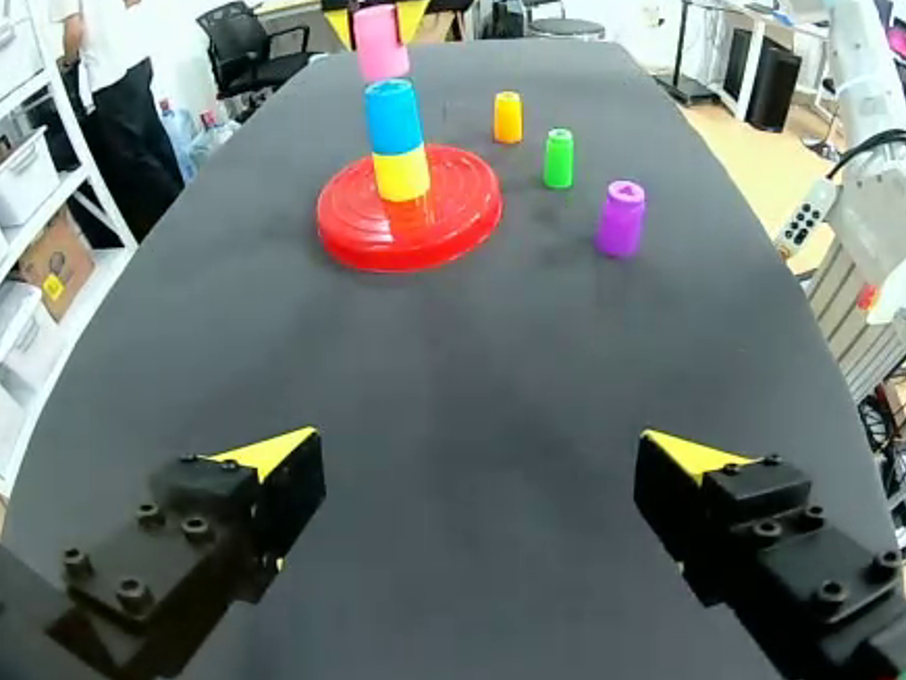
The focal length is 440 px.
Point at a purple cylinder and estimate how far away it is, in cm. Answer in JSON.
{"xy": [626, 196], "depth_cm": 32.0}
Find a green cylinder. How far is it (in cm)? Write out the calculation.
Location: (562, 138)
Edge pixels: (558, 129), (558, 188)
Size in pixels = 188 − 129 = 59 px
Physical size ≈ 5.7 cm
Distance from the camera = focal length × physical size ÷ size in pixels = 440 × 5.7 ÷ 59 = 42.5 cm
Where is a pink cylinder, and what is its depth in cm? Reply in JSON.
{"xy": [381, 50], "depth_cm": 29.0}
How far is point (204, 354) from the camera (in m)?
0.29
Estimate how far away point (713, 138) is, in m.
2.11
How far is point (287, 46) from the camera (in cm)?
259.1
